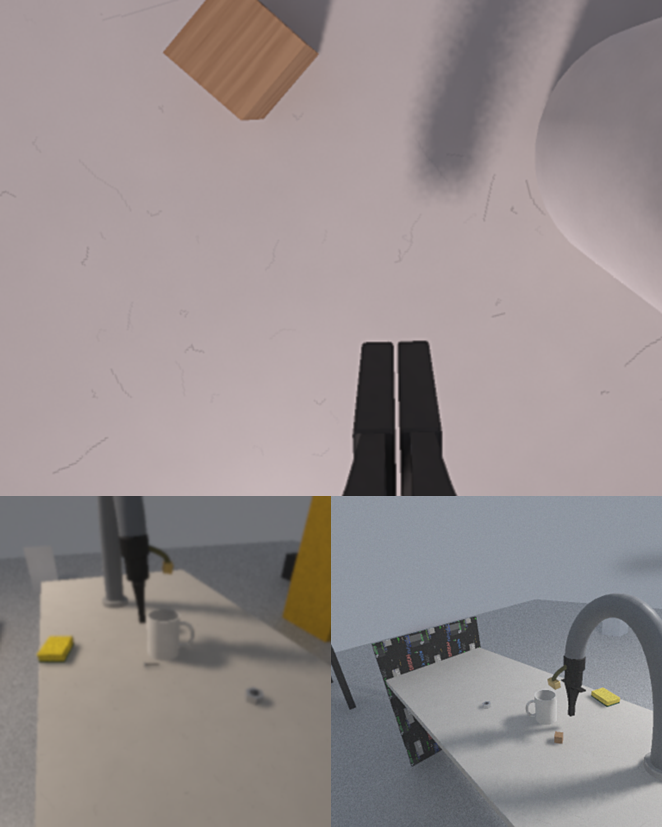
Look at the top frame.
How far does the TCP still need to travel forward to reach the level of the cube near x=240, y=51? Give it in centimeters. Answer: 2.7 centimetres
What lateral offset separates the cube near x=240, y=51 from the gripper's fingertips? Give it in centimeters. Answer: left 3.9 centimetres
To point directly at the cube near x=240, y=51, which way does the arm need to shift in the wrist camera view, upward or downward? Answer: up
